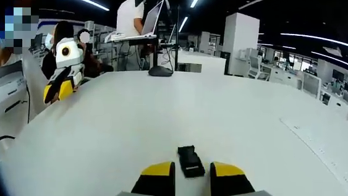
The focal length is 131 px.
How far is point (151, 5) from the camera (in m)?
0.84
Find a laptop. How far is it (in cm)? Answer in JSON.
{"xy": [150, 21], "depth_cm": 73.7}
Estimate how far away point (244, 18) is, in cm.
383.5
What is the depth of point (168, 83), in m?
0.41
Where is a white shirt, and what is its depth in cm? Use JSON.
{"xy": [132, 16], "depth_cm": 86.5}
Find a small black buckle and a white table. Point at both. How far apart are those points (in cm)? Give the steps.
Small black buckle: at (190, 161), depth: about 12.4 cm
White table: at (274, 163), depth: about 13.8 cm
Offset in the image plane: about 11.4 cm
Depth offset = 13.8 - 12.4 = 1.4 cm
Distance = sqrt(offset in the image plane^2 + depth offset^2) = sqrt(11.4^2 + 1.4^2) = 11.5 cm
